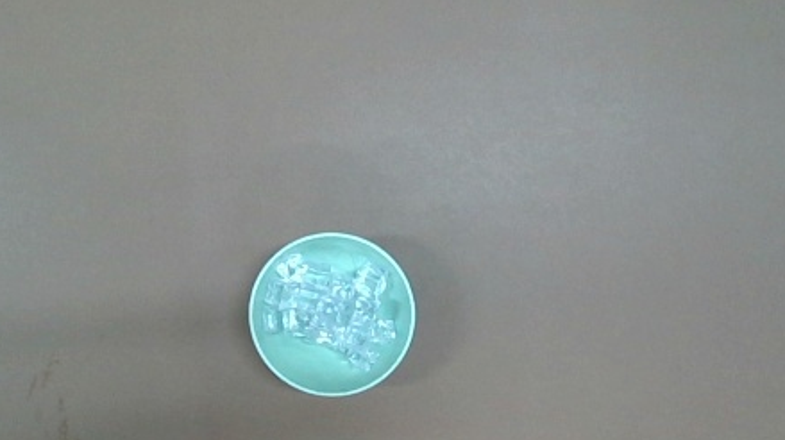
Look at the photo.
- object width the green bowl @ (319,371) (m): 0.14
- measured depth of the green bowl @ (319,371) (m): 0.59
